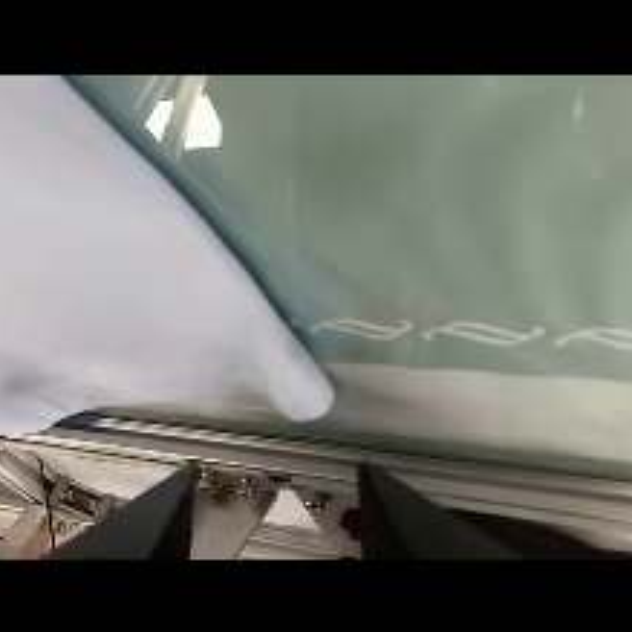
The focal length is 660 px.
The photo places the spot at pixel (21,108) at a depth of seven inches.
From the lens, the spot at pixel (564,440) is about ten inches away.
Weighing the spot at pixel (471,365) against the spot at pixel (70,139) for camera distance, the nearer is the spot at pixel (70,139).
